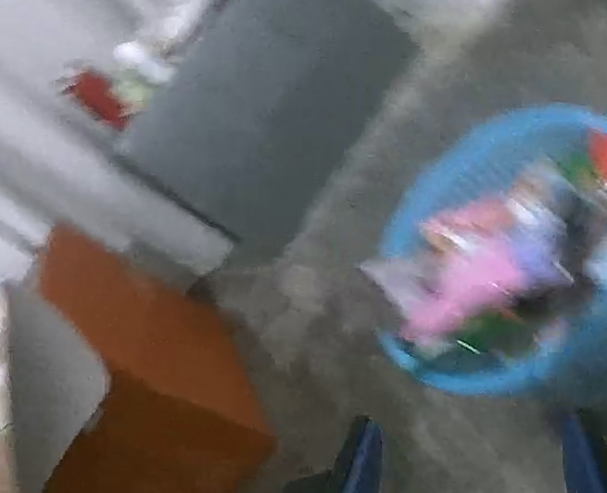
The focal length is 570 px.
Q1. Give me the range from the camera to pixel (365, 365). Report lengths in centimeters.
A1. 79.3 centimeters

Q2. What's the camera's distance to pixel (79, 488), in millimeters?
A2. 736 millimeters

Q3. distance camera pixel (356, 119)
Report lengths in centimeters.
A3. 114.8 centimeters

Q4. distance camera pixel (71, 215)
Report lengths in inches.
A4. 47.8 inches

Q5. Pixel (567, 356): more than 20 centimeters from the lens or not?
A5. yep

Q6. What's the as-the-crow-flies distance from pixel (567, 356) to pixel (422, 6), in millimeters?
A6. 1063 millimeters

